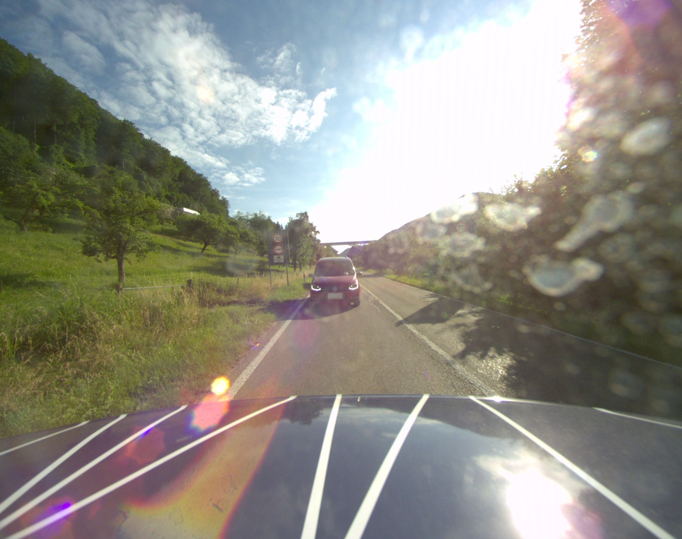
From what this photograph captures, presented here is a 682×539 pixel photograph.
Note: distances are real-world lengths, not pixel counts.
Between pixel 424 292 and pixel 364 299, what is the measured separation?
392 cm

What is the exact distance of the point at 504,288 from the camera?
39.6 feet

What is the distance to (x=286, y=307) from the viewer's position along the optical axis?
9.63 m

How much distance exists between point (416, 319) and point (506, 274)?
6891mm

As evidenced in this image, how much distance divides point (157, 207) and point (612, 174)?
55.4ft

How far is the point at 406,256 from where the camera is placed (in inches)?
1455

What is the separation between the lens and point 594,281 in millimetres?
6211

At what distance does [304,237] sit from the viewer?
3638 cm

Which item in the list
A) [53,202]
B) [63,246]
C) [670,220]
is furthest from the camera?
[53,202]

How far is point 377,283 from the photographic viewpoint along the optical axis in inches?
746

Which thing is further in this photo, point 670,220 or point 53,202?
point 53,202

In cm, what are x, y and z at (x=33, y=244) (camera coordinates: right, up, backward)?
(-2135, 172, -1776)

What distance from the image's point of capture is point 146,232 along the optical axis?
1320cm

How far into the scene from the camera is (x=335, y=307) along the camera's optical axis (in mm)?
9630

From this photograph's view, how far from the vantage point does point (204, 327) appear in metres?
6.20

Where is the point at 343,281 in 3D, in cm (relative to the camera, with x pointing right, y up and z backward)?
(7, -41, -899)

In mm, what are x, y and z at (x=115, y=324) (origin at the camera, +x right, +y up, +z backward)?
(-4124, -995, -4694)

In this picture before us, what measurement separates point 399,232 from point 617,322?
30.4 meters

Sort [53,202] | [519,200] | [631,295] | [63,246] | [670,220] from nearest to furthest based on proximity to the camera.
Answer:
[670,220]
[631,295]
[519,200]
[63,246]
[53,202]

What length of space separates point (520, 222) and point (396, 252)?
26.7 metres

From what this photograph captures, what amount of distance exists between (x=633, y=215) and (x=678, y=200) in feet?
1.71

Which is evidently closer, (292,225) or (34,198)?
(34,198)

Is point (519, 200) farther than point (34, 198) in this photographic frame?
No
